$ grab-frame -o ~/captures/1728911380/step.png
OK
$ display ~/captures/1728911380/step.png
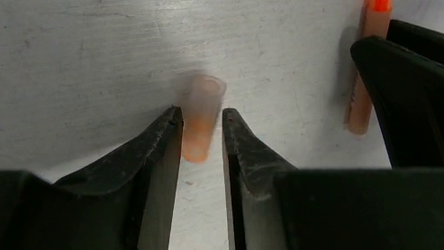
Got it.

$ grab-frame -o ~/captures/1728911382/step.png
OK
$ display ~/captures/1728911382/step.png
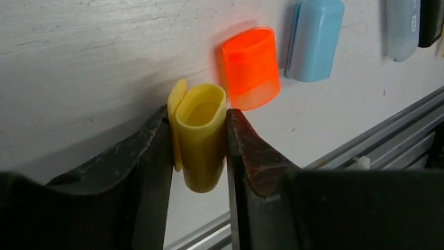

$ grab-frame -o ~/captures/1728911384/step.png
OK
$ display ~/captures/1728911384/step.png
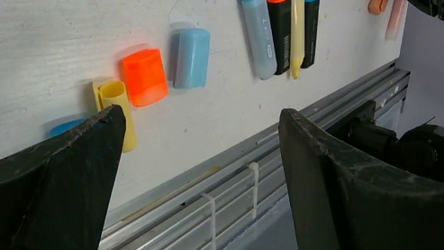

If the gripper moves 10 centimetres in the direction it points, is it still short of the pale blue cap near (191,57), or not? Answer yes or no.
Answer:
no
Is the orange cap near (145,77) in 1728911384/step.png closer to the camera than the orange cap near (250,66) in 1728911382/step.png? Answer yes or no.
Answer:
no
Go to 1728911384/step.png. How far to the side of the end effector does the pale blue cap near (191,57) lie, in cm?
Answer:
left: 1.0
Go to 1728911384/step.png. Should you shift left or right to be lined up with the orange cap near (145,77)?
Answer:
left
